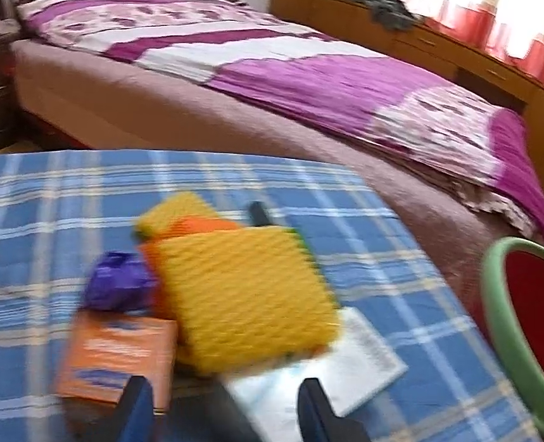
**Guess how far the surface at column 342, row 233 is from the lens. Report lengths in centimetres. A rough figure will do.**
35

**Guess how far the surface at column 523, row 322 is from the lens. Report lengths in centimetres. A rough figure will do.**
42

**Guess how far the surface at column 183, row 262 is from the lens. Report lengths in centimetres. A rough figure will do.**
19

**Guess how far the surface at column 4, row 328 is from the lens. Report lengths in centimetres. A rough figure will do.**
18

